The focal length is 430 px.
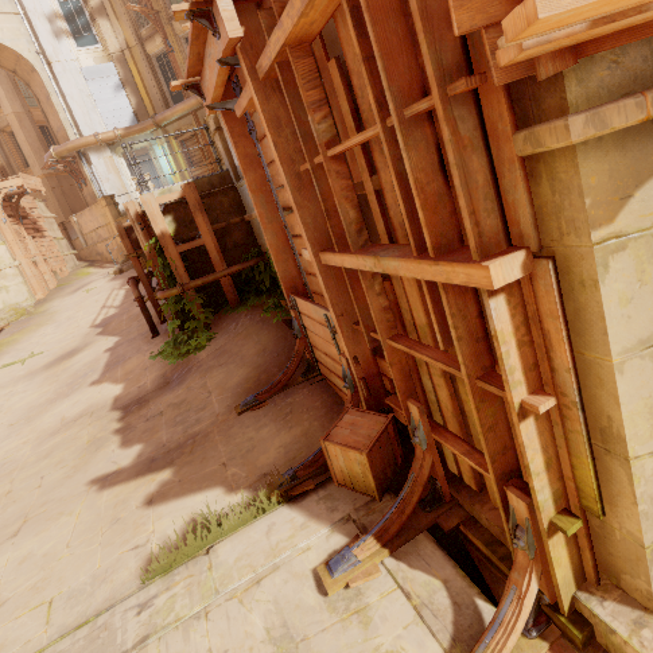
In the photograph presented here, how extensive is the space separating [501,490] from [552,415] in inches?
33.9

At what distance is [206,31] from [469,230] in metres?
3.86

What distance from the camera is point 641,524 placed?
7.89ft

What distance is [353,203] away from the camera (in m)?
3.69

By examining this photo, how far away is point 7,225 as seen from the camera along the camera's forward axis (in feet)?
60.5

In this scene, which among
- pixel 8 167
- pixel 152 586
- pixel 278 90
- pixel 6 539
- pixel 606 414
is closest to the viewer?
pixel 606 414

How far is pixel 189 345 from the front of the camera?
9.03 meters

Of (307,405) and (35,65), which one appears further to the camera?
(35,65)

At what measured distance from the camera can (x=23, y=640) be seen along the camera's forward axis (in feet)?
15.1

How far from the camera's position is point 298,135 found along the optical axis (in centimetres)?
382

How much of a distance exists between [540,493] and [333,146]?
9.83 feet

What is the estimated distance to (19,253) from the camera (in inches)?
739

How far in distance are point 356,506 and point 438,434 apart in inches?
50.6

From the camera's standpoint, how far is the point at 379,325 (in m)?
4.00

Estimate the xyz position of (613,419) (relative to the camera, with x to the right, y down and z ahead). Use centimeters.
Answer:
(157, 50, 226)

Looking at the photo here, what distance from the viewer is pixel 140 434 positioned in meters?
7.25

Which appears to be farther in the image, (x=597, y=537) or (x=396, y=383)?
(x=396, y=383)

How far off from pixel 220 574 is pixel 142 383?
17.2ft

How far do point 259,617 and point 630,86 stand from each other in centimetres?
456

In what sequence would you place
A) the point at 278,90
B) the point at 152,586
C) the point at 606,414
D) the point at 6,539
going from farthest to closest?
the point at 6,539 > the point at 152,586 > the point at 278,90 > the point at 606,414

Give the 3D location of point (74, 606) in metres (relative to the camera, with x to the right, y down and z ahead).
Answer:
(-2.42, 2.71, 4.72)

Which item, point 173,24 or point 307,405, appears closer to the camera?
point 307,405

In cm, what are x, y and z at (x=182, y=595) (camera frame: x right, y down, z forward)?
(-128, 243, 430)
